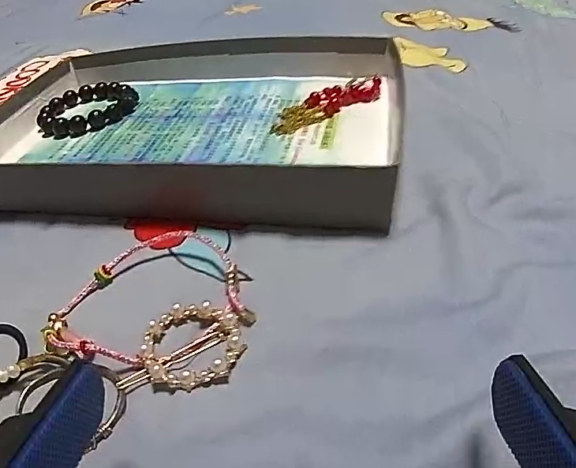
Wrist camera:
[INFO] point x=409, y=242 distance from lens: 0.218 m
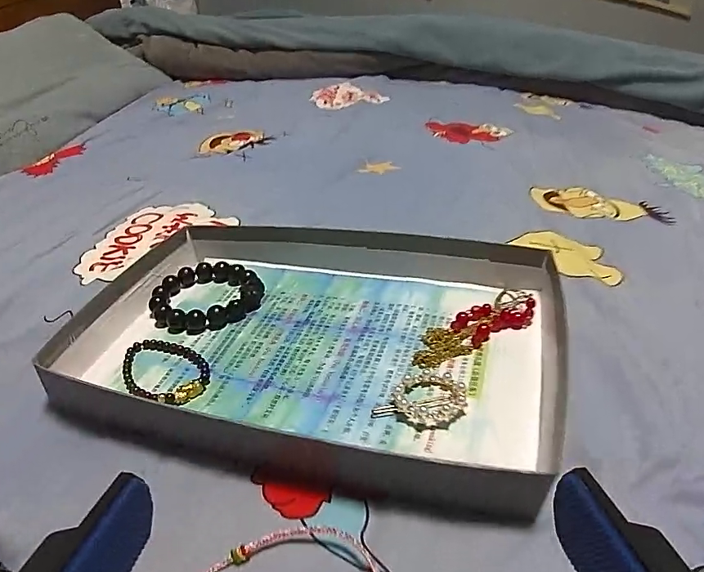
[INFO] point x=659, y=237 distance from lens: 0.426 m
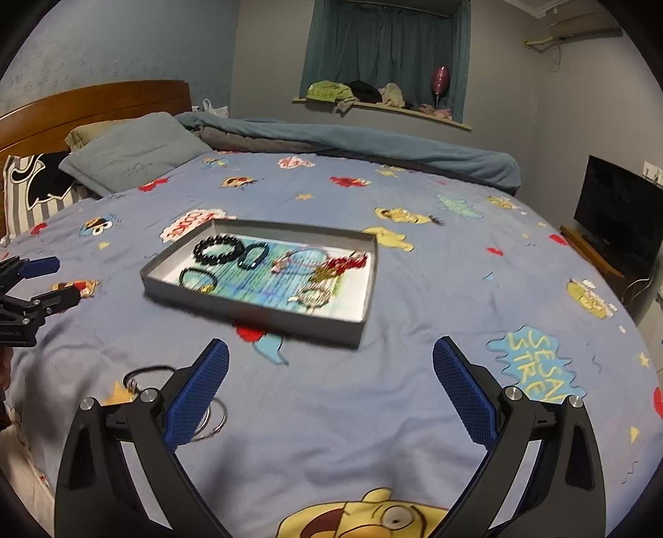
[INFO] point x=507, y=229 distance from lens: 0.547 m
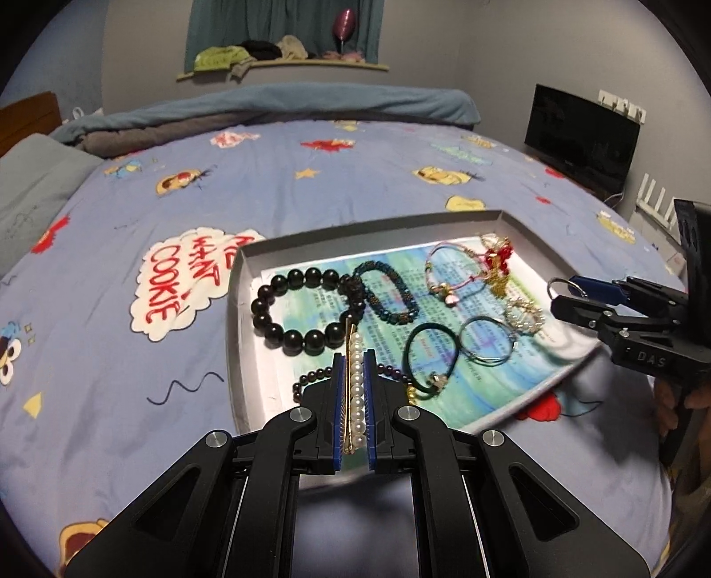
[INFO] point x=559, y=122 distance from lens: 0.995 m
